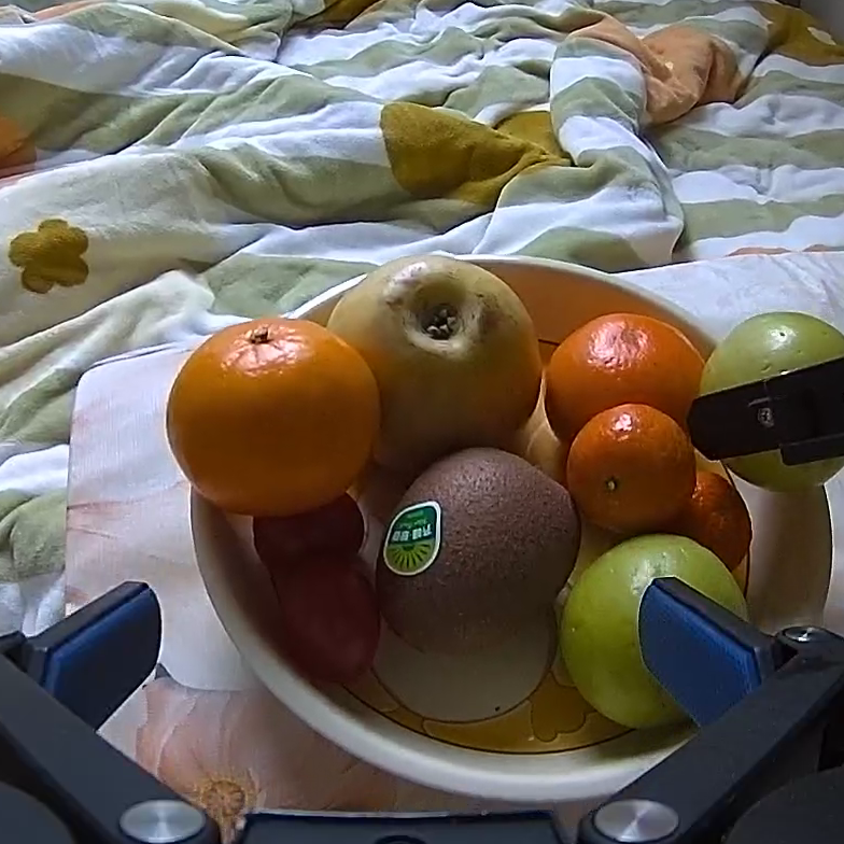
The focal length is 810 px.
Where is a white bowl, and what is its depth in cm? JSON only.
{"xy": [496, 727], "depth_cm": 21.0}
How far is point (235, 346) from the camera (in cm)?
20.3
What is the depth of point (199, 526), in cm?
21.5
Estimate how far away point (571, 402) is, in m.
0.246
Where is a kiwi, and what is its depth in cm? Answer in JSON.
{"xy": [479, 547], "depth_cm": 20.4}
